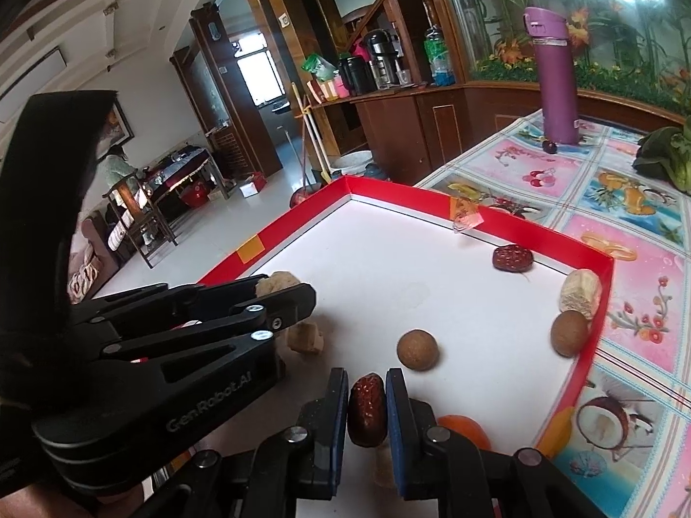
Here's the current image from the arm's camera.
Who is nearer to the camera, the brown round fruit at column 416, row 348 or the tray?
The brown round fruit
teleop here, will the brown round fruit at column 416, row 348 fit between the pads at 0.4 inches open? Answer yes or no.
No
